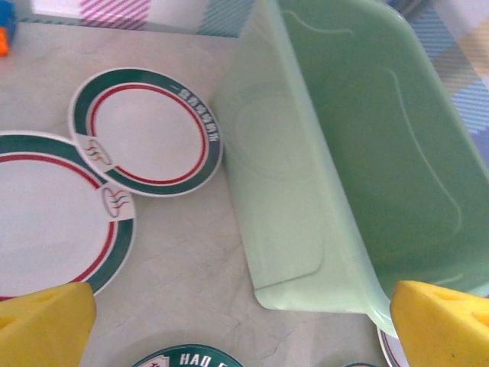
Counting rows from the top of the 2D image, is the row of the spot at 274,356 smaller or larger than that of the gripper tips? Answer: The row number is larger for the spot at 274,356.
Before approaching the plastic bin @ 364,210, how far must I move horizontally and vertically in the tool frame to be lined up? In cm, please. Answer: It's 19.2 cm right and 16.7 cm down.
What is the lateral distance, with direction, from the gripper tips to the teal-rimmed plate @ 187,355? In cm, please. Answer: 5.1 cm left, more or less.
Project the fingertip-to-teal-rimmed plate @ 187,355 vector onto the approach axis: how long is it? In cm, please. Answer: 11.8 cm in the pointing direction.
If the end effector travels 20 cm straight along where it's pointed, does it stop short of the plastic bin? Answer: yes
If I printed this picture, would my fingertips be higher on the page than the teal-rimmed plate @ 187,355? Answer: Yes.
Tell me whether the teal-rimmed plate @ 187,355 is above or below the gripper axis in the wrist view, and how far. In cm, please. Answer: 20.1 cm down in the tool frame.
